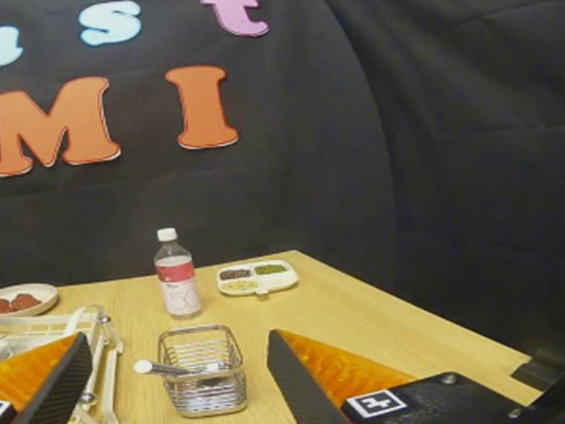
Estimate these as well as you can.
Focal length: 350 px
- Give the depth of the surface at [359, 4] relative to the camera. Answer in centimeters. Format: JSON
- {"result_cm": 92.1}
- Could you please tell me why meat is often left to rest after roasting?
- Resting helps the meat keep more of its juices when it is cut.
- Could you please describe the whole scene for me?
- A light wooden table stands in front of a black cloth backdrop decorated with large colourful letters. On it are a bottle, a metal wire basket, a white divided dish of small foods, a plate of brownish-red items and part of a white rack. Two gripper fingers with orange pads reach in from the bottom of the view.
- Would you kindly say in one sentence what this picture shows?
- The picture shows a robot gripper's view of a wooden table holding a few food-related items and containers, with a black, letter-decorated backdrop behind it.
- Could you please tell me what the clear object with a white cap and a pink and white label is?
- It is a bottle.
- Find the distance between the wooden table @ [390, 323] and the camera. Answer in centimeters. Format: JSON
- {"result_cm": 46.6}
